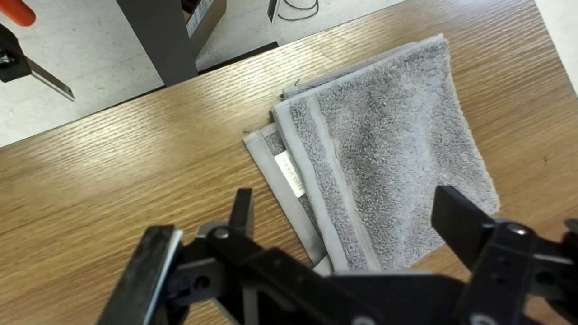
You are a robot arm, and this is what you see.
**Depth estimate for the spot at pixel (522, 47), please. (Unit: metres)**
Looks like 0.329 m.

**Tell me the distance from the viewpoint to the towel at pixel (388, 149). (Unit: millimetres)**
The depth is 269 mm.

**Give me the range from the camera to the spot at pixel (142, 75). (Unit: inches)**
38.0 in or so.

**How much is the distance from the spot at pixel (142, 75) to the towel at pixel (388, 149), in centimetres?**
Roughly 89.8 cm in a straight line.

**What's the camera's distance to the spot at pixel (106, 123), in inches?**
10.1 in, roughly.

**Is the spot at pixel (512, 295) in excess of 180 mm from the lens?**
No

